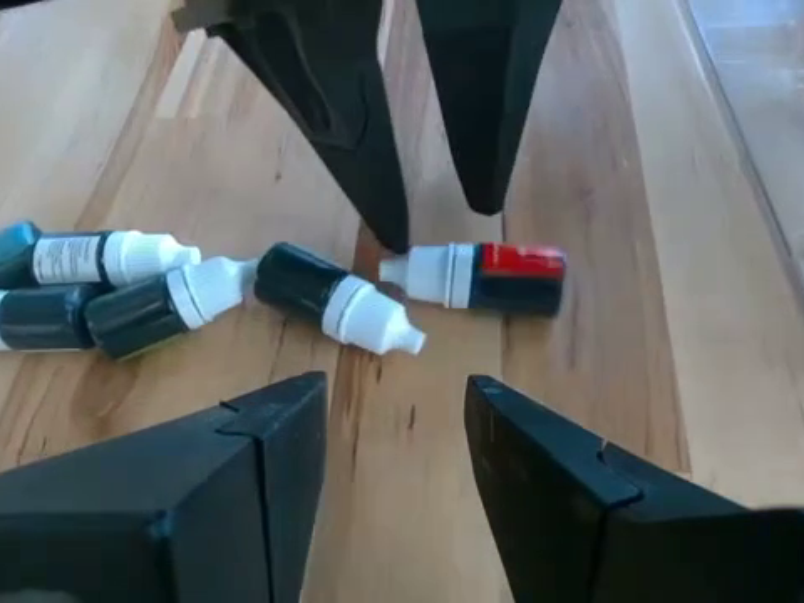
1. Is the red-labelled bottle at column 493, row 277 to the right or left of the gripper in the image?
[a] left
[b] right
[b] right
2. to avoid bumping into the dark bottle at column 324, row 293, should the gripper go left or right?
[a] left
[b] right
[b] right
3. So the gripper's too close to the red-labelled bottle at column 493, row 277 — which way should it move in the image, up or down?
[a] down
[b] up
[a] down
